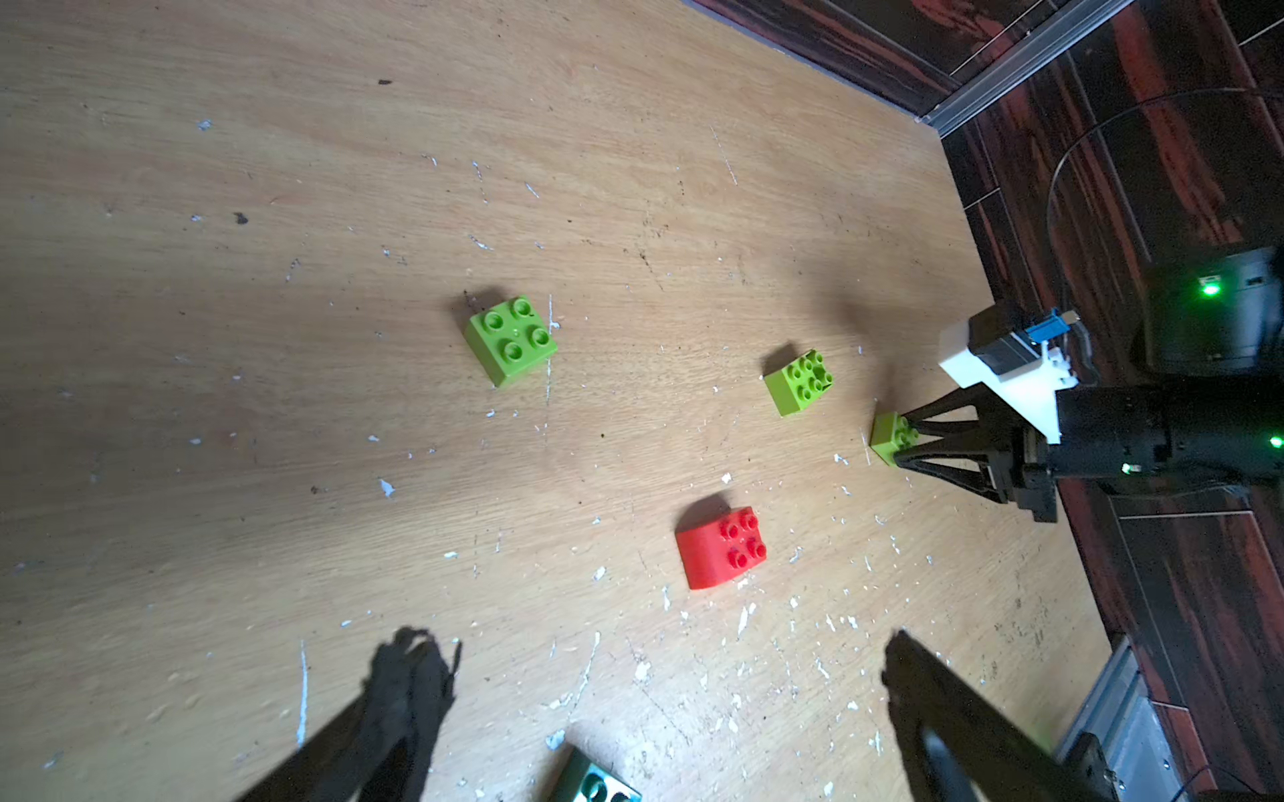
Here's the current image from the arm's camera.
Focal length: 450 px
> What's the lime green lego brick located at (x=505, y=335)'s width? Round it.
approx. 4 centimeters
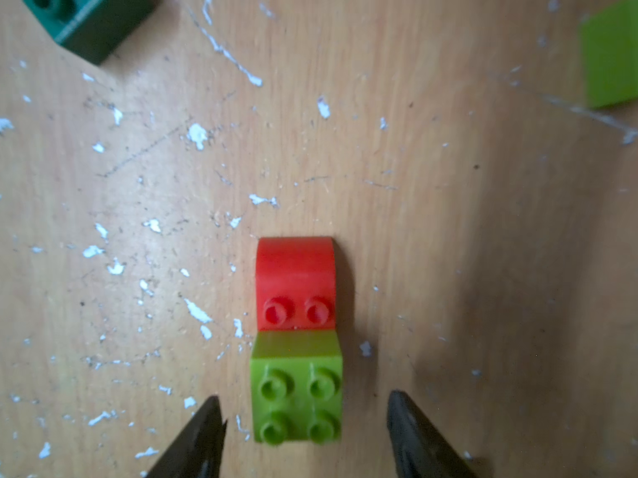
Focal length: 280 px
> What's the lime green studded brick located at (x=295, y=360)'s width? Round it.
approx. 3 centimeters
